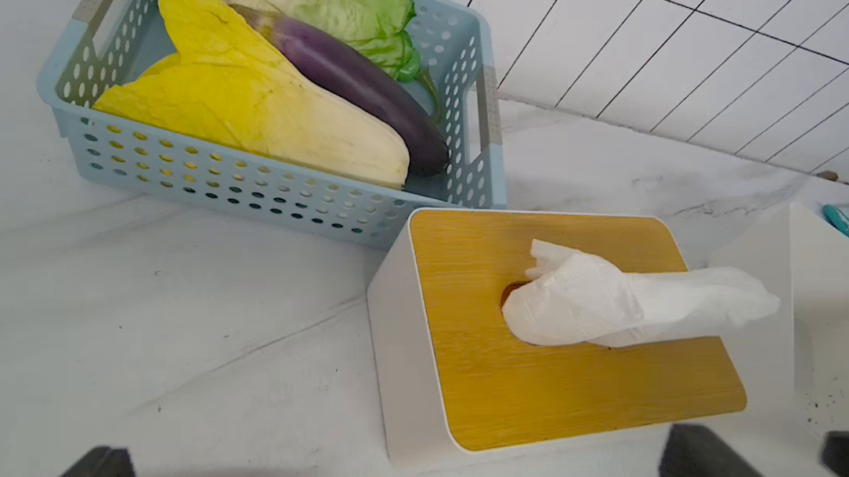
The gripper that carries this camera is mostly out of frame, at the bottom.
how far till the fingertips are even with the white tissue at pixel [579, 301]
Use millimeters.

Estimated 147 mm.

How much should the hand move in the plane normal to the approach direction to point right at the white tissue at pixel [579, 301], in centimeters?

It's 10.7 cm to the right and 9.0 cm down in the gripper's frame.

